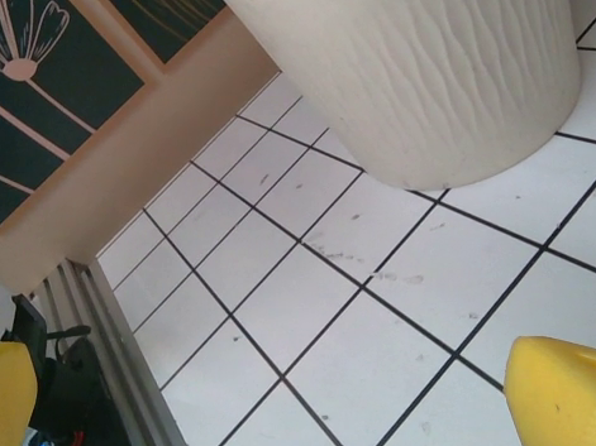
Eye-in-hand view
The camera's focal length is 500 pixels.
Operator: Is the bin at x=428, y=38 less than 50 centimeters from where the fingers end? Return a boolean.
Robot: true
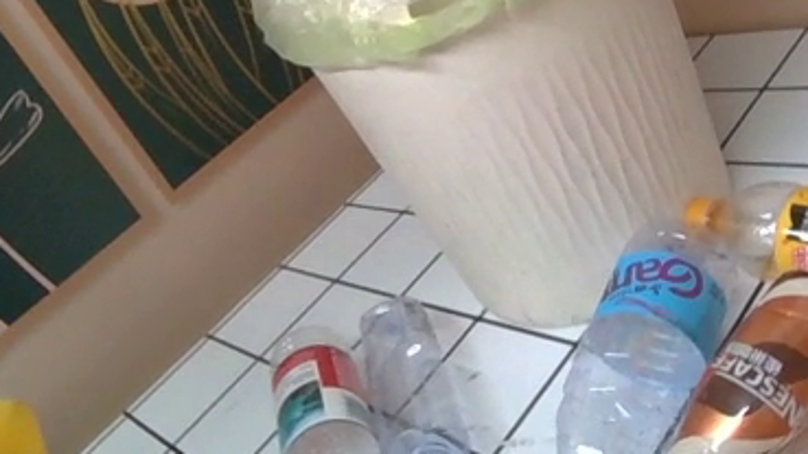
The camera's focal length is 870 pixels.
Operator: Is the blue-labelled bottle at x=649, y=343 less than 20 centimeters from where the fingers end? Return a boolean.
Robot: false
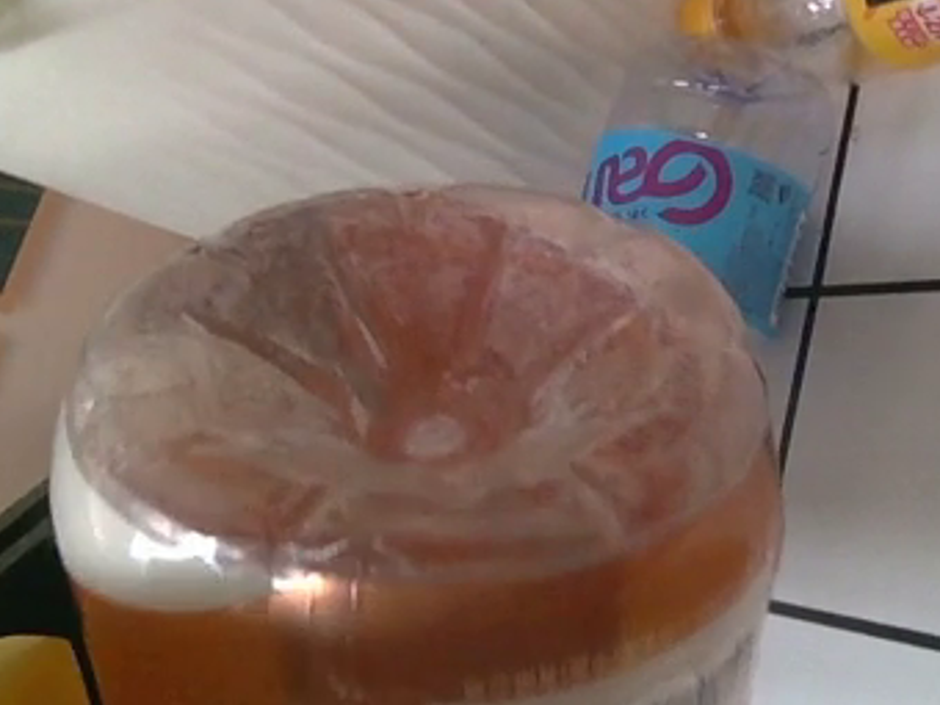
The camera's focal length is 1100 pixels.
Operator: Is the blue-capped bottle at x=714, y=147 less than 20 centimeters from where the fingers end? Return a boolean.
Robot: false
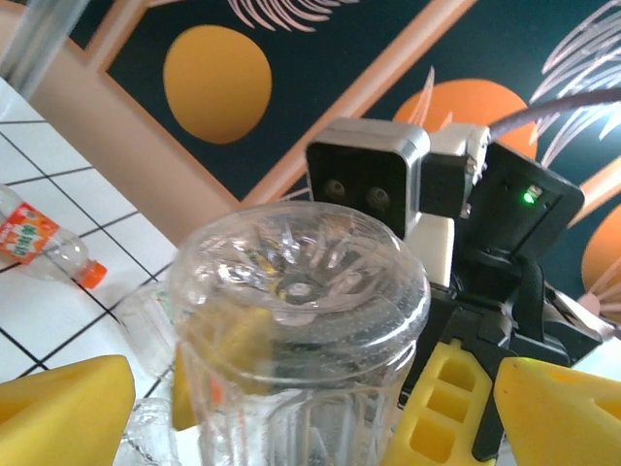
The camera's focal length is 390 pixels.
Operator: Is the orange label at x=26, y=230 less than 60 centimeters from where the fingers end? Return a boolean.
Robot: true
